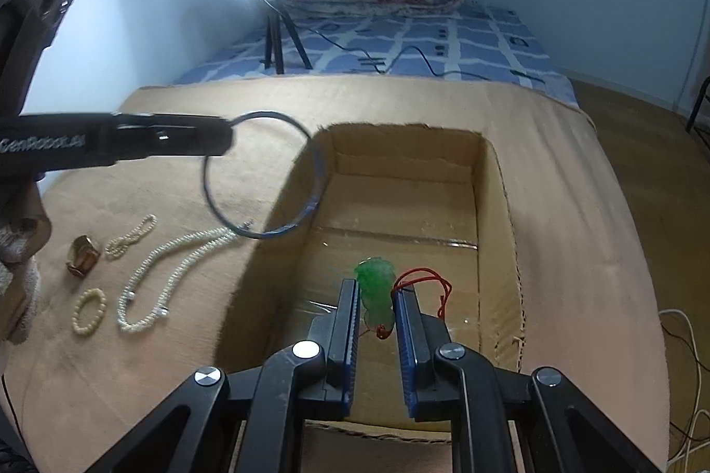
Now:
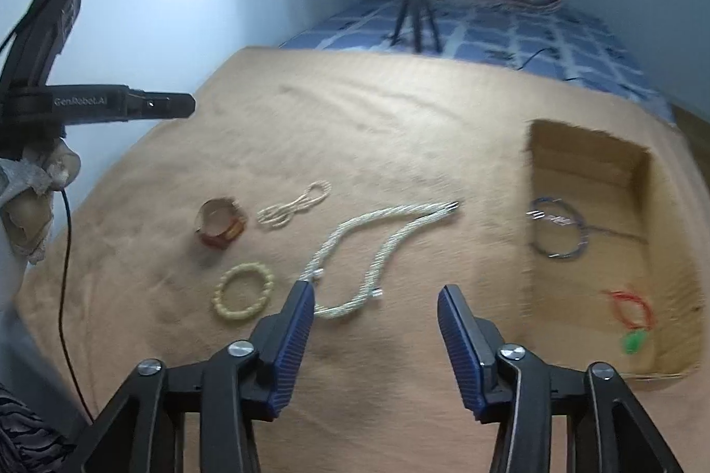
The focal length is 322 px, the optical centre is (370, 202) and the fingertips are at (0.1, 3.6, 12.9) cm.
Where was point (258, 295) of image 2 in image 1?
[96, 315]
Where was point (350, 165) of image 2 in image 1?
[178, 197]
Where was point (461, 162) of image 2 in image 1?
[269, 182]
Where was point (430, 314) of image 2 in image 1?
[200, 332]
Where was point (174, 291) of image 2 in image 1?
[54, 314]
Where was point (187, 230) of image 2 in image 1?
[65, 264]
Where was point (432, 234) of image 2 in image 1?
[220, 257]
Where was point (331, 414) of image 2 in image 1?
[130, 413]
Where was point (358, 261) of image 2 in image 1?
[158, 284]
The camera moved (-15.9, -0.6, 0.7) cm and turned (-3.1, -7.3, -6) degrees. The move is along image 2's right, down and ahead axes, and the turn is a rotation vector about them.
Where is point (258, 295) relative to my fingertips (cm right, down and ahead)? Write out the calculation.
Match in image 1: (96, 315)
Lens distortion: too large to triangulate
Depth by eye ≈ 25.1 cm
Right of the camera ≈ -9.4 cm
Down from the camera ≈ 7.8 cm
From the fingertips = (right, down, depth) − fingertips = (-9.4, 7.8, 25.1) − (0.1, 3.6, 12.9) = (-9.5, 4.2, 12.2) cm
Is that point where the fingertips would close? no
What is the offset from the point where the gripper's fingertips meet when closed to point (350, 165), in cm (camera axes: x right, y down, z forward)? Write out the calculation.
Match in image 1: (178, 197)
Lens distortion: too large to triangulate
Depth by eye ≈ 34.7 cm
Right of the camera = (x − centre x) × depth ÷ focal length = (350 − 370) × 34.7 ÷ 322 = -2.2 cm
Down from the camera = (y − centre y) × depth ÷ focal length = (165 − 202) × 34.7 ÷ 322 = -4.0 cm
From the fingertips = (right, down, depth) − fingertips = (-2.2, -4.0, 34.7) − (0.1, 3.6, 12.9) = (-2.3, -7.6, 21.8) cm
Is that point where the fingertips would close? no
